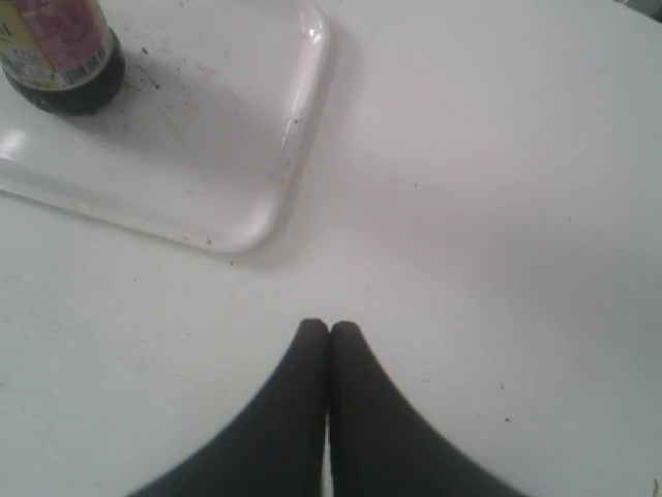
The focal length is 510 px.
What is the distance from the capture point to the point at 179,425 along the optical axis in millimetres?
286

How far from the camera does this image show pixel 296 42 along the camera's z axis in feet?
1.189

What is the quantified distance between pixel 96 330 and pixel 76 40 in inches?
6.17

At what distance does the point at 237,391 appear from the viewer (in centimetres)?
29.5

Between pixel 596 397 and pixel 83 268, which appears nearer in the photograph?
pixel 83 268

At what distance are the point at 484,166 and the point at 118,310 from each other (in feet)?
0.841

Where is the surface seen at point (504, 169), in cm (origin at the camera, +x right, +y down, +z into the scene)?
(12.3, -4.1, 36.1)

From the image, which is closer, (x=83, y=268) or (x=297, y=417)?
(x=297, y=417)

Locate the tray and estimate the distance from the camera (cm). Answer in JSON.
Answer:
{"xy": [208, 155], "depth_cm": 33.0}

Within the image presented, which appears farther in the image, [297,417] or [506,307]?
[506,307]

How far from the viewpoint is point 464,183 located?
1.161 ft

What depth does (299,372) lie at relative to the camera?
0.091 m

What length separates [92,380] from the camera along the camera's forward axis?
28.5cm

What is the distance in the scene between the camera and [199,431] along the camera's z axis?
0.939 feet

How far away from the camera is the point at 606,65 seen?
1.313 feet

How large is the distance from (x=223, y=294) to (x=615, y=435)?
10.20 inches

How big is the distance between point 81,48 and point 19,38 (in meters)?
0.031

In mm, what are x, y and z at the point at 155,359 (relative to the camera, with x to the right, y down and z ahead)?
(-99, 76, 293)
